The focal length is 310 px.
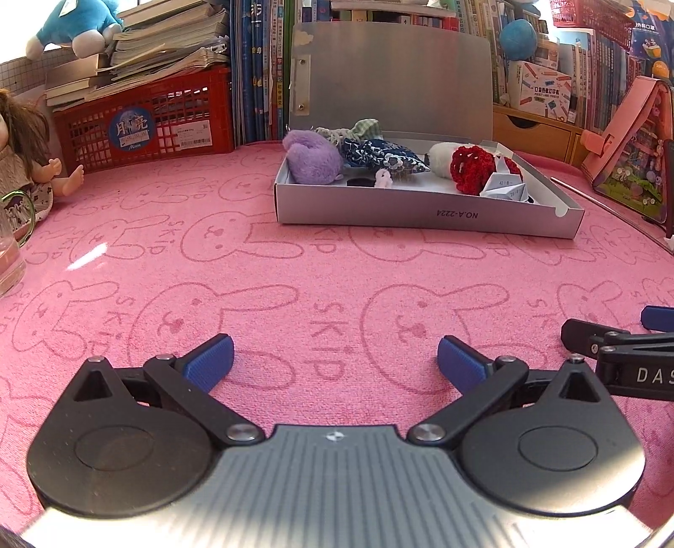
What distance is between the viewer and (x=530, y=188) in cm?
33.4

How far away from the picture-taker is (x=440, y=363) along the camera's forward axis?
143mm

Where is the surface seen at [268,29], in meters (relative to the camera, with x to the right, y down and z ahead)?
(-0.102, -0.355, 0.369)

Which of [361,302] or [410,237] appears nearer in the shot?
[361,302]

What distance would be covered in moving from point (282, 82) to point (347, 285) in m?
0.387

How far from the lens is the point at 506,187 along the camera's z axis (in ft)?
0.877

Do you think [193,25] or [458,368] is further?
[193,25]

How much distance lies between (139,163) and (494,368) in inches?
22.77

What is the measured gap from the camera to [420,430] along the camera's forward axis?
0.060 meters

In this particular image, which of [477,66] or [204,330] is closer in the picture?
[204,330]

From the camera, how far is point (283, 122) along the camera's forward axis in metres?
0.460

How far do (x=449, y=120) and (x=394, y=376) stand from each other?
1.380 feet

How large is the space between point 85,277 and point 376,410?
24.3cm

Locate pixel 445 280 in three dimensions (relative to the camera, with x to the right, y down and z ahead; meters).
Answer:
(0.073, 0.010, 0.205)

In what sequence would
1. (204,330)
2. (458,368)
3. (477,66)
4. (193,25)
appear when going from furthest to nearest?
(477,66) > (193,25) > (204,330) > (458,368)

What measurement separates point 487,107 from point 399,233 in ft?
1.081

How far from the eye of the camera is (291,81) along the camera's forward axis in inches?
16.14

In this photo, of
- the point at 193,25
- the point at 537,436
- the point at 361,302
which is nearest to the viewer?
the point at 537,436

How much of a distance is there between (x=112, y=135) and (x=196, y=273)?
17.29 inches

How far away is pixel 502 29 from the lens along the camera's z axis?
1.246 ft

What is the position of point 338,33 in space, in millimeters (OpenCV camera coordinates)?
(2, -353, 388)

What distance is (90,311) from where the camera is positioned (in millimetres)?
170

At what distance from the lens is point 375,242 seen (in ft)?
0.787
